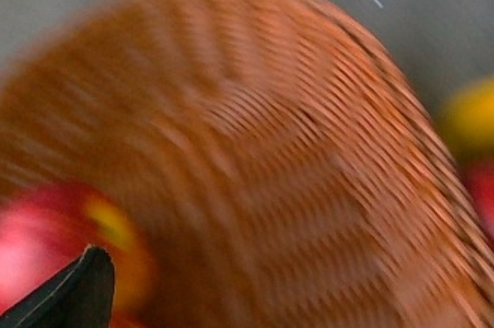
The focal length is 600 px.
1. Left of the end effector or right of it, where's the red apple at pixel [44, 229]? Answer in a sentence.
The red apple at pixel [44, 229] is positioned to the gripper's left.
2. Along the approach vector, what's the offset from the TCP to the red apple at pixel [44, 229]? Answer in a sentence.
Measured along the approach axis, the fingertips are short of the red apple at pixel [44, 229] by 10.7 cm.
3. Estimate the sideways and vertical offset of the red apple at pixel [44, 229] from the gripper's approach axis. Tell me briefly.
Go 10.6 cm left and 7.5 cm down.
